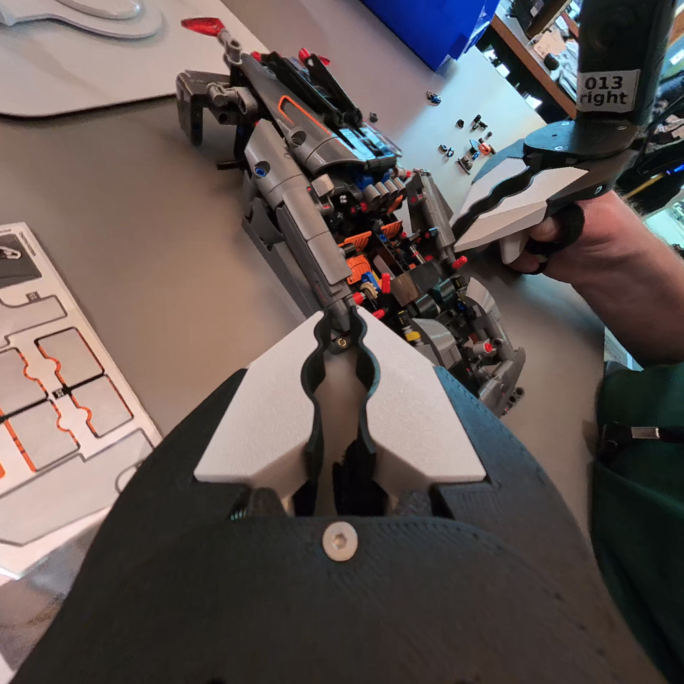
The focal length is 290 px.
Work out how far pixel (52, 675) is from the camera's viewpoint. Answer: 38 millimetres.
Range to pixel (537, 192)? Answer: 202 millimetres.
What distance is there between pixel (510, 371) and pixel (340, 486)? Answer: 127 millimetres.
